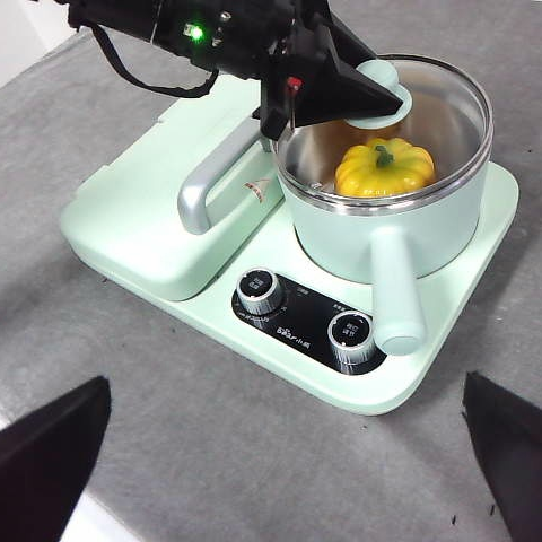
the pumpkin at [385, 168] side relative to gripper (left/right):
right
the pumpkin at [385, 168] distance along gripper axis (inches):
11.6
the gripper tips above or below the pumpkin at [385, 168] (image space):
below
